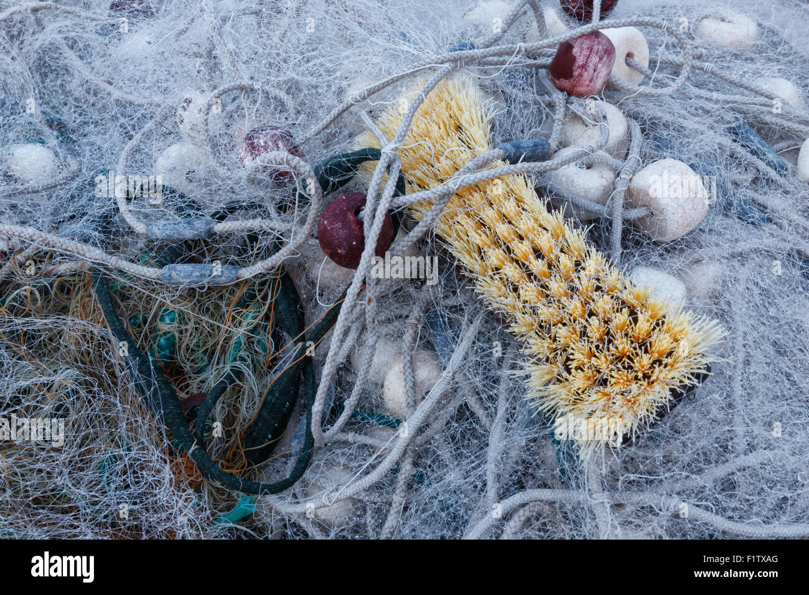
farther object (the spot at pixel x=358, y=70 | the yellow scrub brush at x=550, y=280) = spot at pixel x=358, y=70
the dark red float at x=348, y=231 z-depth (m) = 0.559
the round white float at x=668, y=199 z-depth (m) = 0.600
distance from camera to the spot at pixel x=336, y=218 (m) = 0.562
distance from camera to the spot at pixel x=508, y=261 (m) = 0.555
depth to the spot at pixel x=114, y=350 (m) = 0.615
